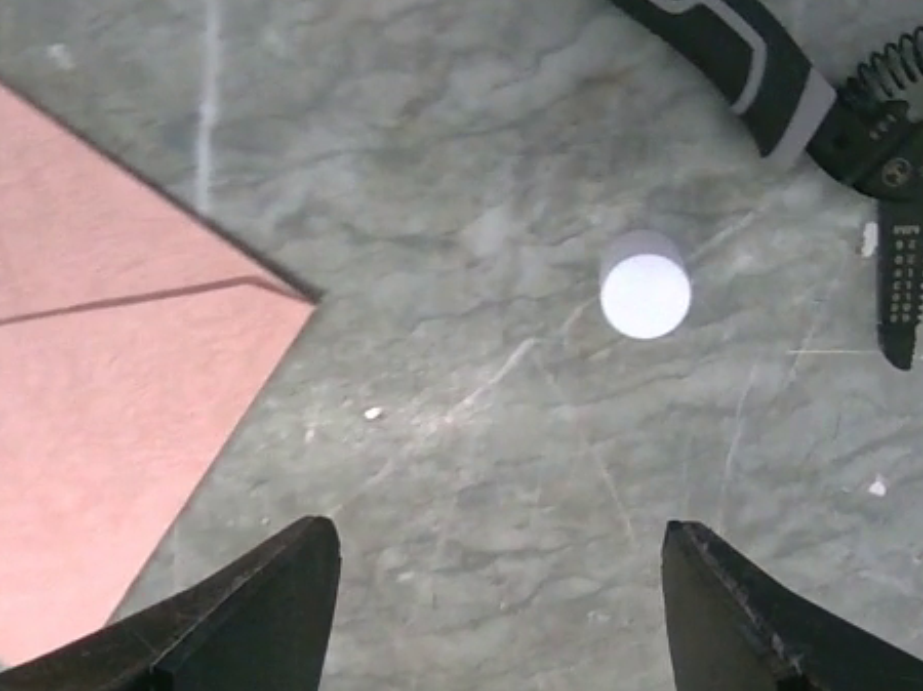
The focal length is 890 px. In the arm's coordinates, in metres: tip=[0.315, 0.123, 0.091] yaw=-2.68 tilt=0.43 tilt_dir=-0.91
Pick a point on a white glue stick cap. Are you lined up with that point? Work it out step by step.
White glue stick cap: at (643, 294)
Spot straight below the gripper: (543, 355)
Gap right in the picture ≈ 0.024 m
Gap up in the picture ≈ 0.023 m
Picture right, in the arm's axes = (cos(yaw), sin(yaw)) = (cos(-2.68), sin(-2.68)) = (-0.895, -0.445)
Picture up, in the arm's axes = (-sin(yaw), cos(yaw)) = (0.445, -0.895)
Move = gap right × picture right + gap up × picture up = 0.024 × (-0.895, -0.445) + 0.023 × (0.445, -0.895) = (-0.011, -0.031) m
New position = tip + move = (0.315, 0.123) + (-0.011, -0.031) = (0.304, 0.092) m
Length of the move = √((-0.011)² + (-0.031)²) = 0.033 m
Lined up (within 0.02 m)? 0.033 ≥ 0.02, so no
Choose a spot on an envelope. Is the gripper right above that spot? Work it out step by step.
Envelope: at (31, 345)
Spot straight below the gripper: (543, 355)
Gap right in the picture ≈ -0.132 m
Gap up in the picture ≈ 0.001 m
Picture right, in the arm's axes = (cos(yaw), sin(yaw)) = (cos(-2.68), sin(-2.68)) = (-0.895, -0.445)
Picture up, in the arm's axes = (-sin(yaw), cos(yaw)) = (0.445, -0.895)
Move = gap right × picture right + gap up × picture up = -0.132 × (-0.895, -0.445) + 0.001 × (0.445, -0.895) = (0.119, 0.058) m
New position = tip + move = (0.315, 0.123) + (0.119, 0.058) = (0.434, 0.181) m
Length of the move = √(0.119² + 0.058²) = 0.132 m
Lined up (within 0.02 m)? 0.132 ≥ 0.02, so no
